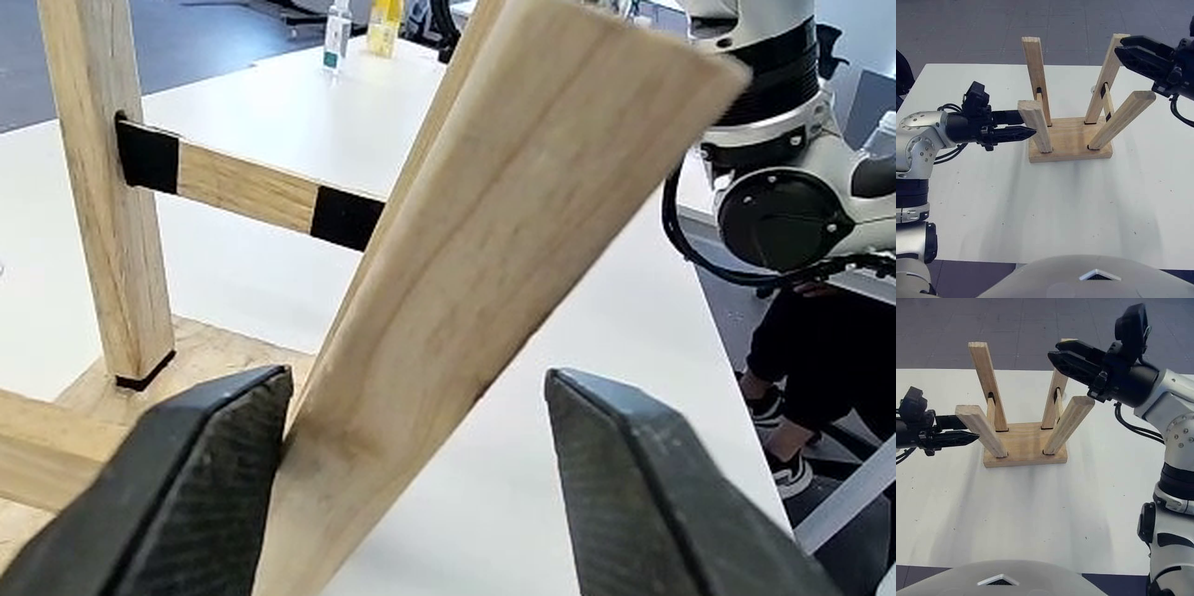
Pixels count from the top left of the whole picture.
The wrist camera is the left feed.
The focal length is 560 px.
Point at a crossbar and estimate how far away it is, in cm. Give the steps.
Position in the image: (236, 190)
Endpoints: (234, 212), (250, 163)
Apparent span = √((250 − 234)² + (212 − 163)²) = 52 px
Actual span ≈ 2.1 cm
Depth = focal length × actual span ÷ apparent span = 560 × 2.1 ÷ 52 = 22.6 cm
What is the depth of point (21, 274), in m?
0.370
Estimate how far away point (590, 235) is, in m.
0.072
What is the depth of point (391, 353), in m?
0.083
